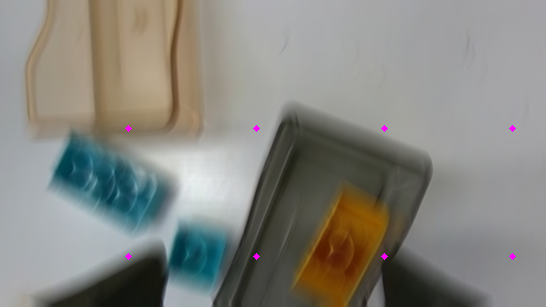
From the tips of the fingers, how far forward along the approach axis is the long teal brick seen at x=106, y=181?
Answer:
103 millimetres
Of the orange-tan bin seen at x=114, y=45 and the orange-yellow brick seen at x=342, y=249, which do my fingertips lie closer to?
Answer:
the orange-yellow brick
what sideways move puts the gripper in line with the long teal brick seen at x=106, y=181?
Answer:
left 110 millimetres
